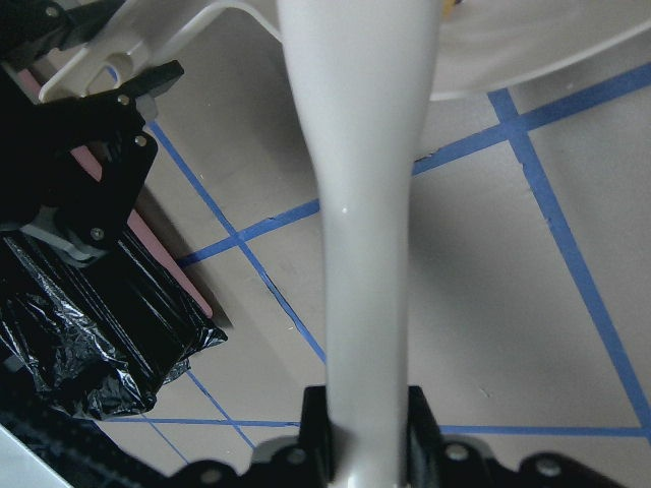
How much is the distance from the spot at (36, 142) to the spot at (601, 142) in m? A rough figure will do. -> 0.25 m.
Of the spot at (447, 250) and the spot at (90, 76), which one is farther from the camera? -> The spot at (447, 250).
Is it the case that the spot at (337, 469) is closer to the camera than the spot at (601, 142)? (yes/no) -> Yes.
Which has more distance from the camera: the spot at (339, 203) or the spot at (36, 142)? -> The spot at (36, 142).
